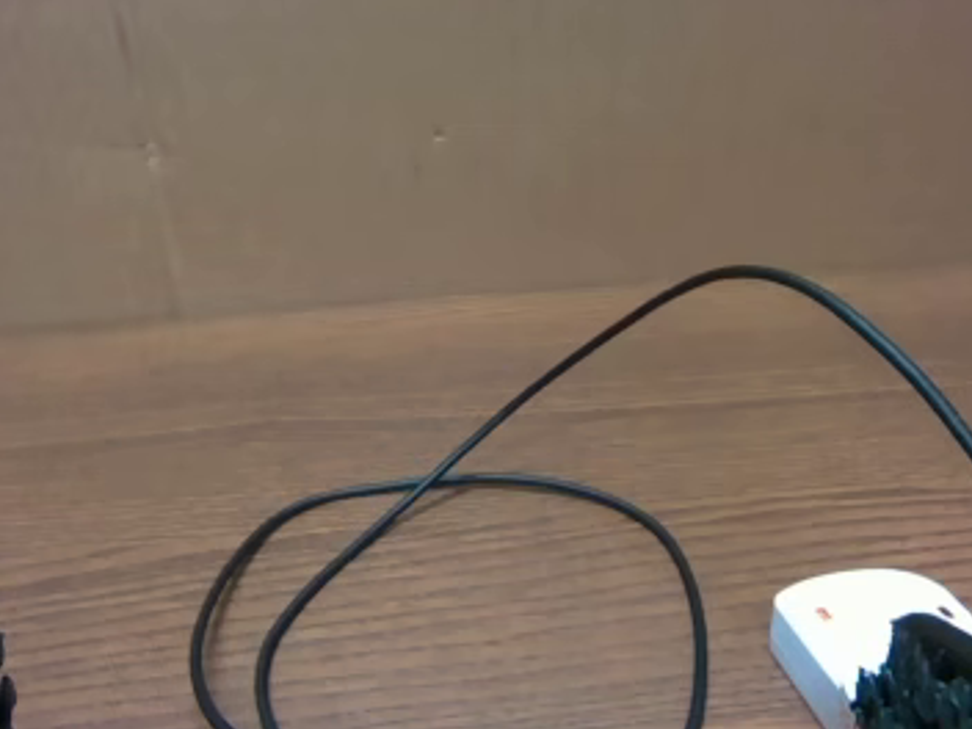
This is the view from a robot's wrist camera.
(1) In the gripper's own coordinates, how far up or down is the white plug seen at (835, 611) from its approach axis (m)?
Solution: down 0.143 m
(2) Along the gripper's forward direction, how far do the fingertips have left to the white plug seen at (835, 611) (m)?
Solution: 0.166 m
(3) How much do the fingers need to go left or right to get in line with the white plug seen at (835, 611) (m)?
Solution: right 0.130 m
